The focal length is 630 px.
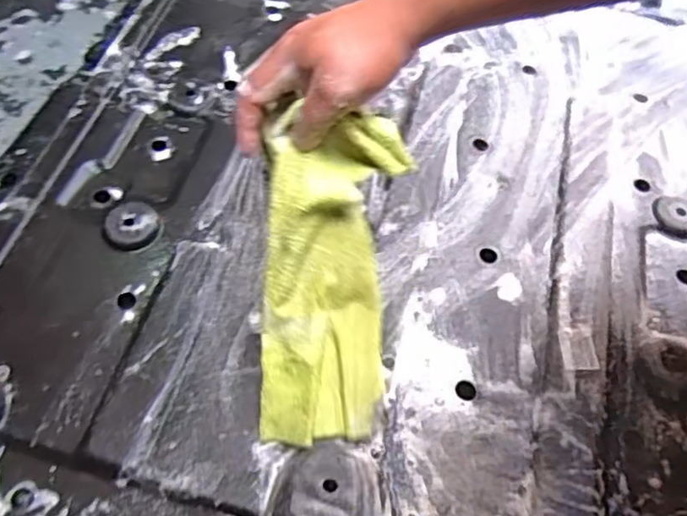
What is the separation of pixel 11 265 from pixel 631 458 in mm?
586

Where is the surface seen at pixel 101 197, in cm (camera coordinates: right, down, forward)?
(-25.3, -6.3, 65.0)

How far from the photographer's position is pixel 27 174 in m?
0.650

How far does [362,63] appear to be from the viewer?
0.420 m

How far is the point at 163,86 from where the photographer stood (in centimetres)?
72.8

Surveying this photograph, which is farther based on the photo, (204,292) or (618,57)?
(618,57)

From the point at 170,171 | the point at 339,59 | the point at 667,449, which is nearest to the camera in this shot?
the point at 339,59

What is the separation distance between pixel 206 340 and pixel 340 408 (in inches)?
5.70

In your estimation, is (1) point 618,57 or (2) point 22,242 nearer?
(2) point 22,242

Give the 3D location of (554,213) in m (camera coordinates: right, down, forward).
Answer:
(0.223, -0.047, 0.671)

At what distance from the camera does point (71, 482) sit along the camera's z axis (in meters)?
0.501

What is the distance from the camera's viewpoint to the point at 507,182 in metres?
0.696

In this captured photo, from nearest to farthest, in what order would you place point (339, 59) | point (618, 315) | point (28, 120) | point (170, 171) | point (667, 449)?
1. point (339, 59)
2. point (667, 449)
3. point (618, 315)
4. point (170, 171)
5. point (28, 120)

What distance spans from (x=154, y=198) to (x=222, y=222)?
0.080 meters

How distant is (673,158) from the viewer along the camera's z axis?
28.95 inches

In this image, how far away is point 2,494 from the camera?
0.494 metres

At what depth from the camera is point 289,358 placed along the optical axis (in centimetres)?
50.6

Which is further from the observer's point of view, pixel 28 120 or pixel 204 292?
pixel 28 120

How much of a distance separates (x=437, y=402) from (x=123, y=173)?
400mm

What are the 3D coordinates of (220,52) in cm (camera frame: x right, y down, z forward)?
(-15.1, -25.3, 76.9)

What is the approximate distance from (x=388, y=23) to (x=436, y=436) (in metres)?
0.329

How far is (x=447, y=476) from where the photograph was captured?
511mm

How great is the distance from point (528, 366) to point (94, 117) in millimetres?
530
